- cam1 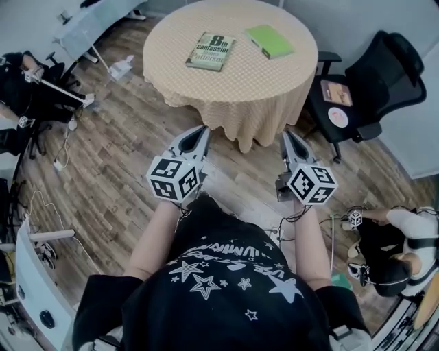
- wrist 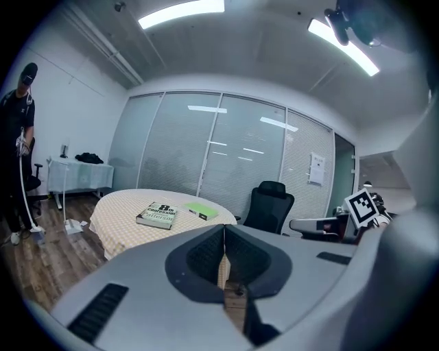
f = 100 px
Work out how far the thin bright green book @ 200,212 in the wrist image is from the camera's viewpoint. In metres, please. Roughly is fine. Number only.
0.7
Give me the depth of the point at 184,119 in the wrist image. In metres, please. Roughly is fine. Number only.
1.5
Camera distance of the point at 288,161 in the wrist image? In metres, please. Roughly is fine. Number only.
1.4
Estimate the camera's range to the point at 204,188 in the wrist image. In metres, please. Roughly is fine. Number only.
1.4
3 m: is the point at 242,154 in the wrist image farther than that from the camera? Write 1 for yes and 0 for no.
0
